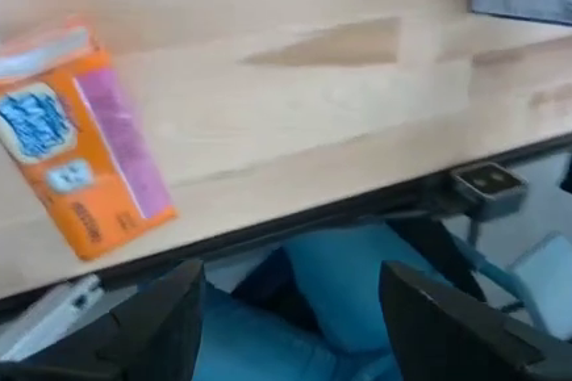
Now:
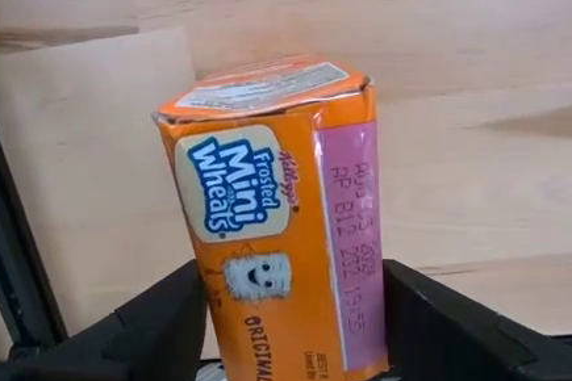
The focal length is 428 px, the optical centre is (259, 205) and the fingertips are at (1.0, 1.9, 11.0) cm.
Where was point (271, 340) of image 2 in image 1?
[91, 214]
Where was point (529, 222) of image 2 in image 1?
[284, 128]
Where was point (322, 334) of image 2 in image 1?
[121, 199]
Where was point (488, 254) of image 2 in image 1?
[262, 155]
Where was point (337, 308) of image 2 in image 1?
[125, 181]
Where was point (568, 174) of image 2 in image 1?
[303, 91]
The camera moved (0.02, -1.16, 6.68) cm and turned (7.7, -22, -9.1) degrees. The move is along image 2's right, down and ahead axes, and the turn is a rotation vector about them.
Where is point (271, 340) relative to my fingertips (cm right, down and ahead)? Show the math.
Same point in image 1: (91, 214)
Lens distortion: small
Corrected for the turn = (91, 214) rotated by (-7.7, 22, 9.1) degrees = (258, 257)
Disparity in y = 257 - 340 = -83 px
Pixels from centre = 257 - 205 = 52 px
Depth = (focal length · move down - pixels from centre · move ahead) / disparity = (428 · (-1.16) - 52 · 6.68) / (-83) = (-496.48 - 347.36) / (-83) = -843.84 / (-83) = 10.2 cm
Right of the camera = (x - centre x) · depth / focal length = (271 - 259) · 10.2 / 428 = 0.3 cm
Down from the camera = (y - centre y) · depth / focal length = (340 - 205) · 10.2 / 428 = 3.2 cm
Offset = (right, down, depth) - fingertips = (0.3, 3.2, 10.2) - (1.0, 1.9, 11.0) = (-0.7, 1.3, -0.8) cm
Is that point where the fingertips would close? yes
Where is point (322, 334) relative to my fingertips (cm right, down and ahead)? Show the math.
Same point in image 1: (121, 199)
Lens distortion: small
Corrected for the turn = (121, 199) rotated by (-7.7, 22, 9.1) degrees = (287, 248)
Disparity in y = 248 - 334 = -86 px
Pixels from centre = 248 - 205 = 43 px
Depth = (focal length · move down - pixels from centre · move ahead) / disparity = (428 · (-1.16) - 43 · 6.68) / (-86) = (-496.48 - 287.24) / (-86) = -783.72 / (-86) = 9.1 cm
Right of the camera = (x - centre x) · depth / focal length = (322 - 259) · 9.1 / 428 = 1.3 cm
Down from the camera = (y - centre y) · depth / focal length = (334 - 205) · 9.1 / 428 = 2.7 cm
Offset = (right, down, depth) - fingertips = (1.3, 2.7, 9.1) - (1.0, 1.9, 11.0) = (0.3, 0.8, -1.9) cm
Is that point where the fingertips would close? yes
